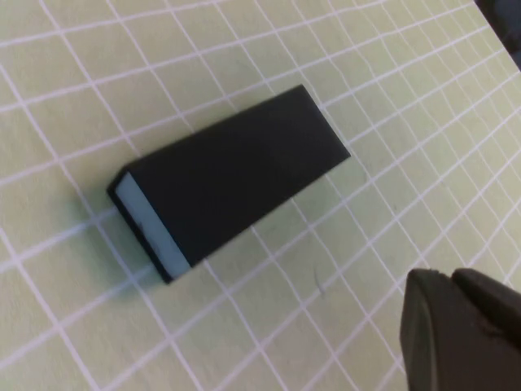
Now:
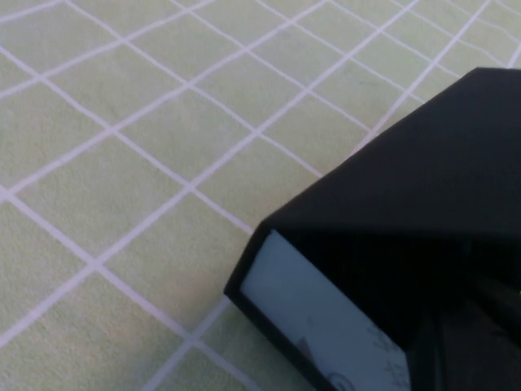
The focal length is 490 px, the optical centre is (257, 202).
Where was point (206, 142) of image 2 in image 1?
[124, 74]
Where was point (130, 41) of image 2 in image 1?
out of view
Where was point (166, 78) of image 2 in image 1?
[117, 23]
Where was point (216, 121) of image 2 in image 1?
[137, 64]
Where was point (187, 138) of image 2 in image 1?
[113, 68]
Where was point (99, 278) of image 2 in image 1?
[30, 128]
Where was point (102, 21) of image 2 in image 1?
out of view
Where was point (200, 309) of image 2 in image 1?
[78, 164]
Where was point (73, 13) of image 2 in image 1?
out of view
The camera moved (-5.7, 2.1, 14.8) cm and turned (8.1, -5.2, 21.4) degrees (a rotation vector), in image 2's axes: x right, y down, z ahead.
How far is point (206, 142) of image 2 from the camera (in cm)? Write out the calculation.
Same point in image 1: (124, 74)
Lens distortion: small
With the camera's turn undone = (124, 74) rotated by (-8.1, 5.2, -21.4) degrees = (149, 193)
Shift in x = 149 − 206 = -57 px
Pixels from centre = 149 − 257 = -108 px
Depth = (focal length × move right − pixels from centre × move ahead) / shift = (490 × (-5.7) − (-108) × 14.8) / (-57) = (-2793 − (-1598.4)) / (-57) = -1194.6 / (-57) = 21.0 cm
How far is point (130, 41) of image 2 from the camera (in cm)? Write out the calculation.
Same point in image 1: out of view, so can't triangulate
Depth ≈ 24.8 cm
